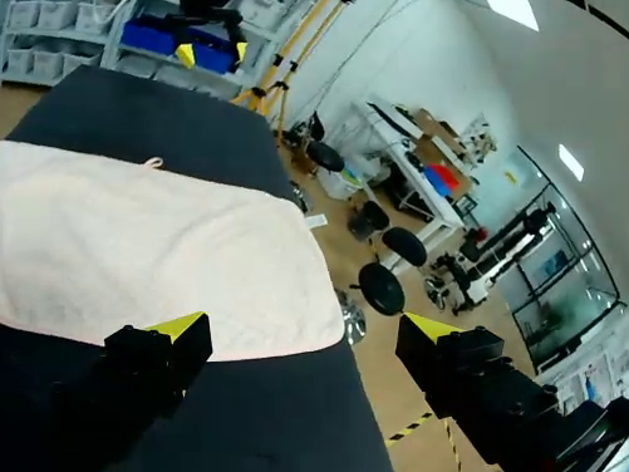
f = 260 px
Q: depth from camera for point <106, 324>
(A) 34 cm
(B) 22 cm
A: B
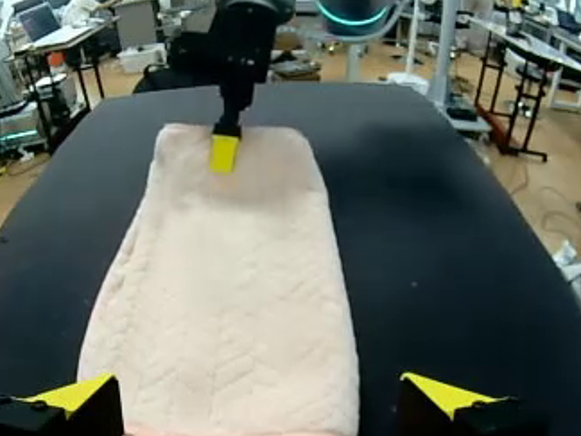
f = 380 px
Q: depth from camera for the towel located at <230, 293>
(A) 29 cm
(B) 47 cm
A: A
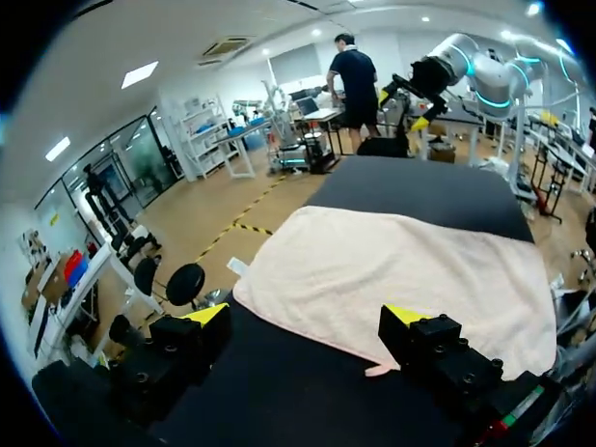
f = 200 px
Q: depth from camera for point <474, 254>
(A) 29 cm
(B) 47 cm
A: A
